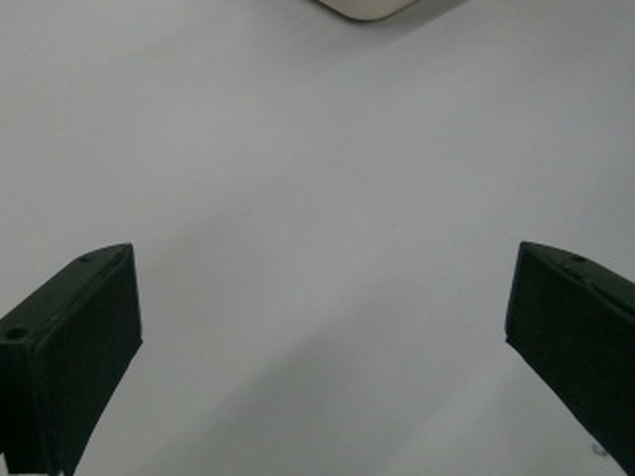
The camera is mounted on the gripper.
the spot at (70,250) range from camera ... 17.8 cm
closer to camera (the spot at (84,272) vs the spot at (290,163)) ... the spot at (84,272)
the spot at (70,250) to the spot at (493,42) straight line ... 24.6 cm
the spot at (634,42) compared to the spot at (203,445), nearer ... the spot at (203,445)
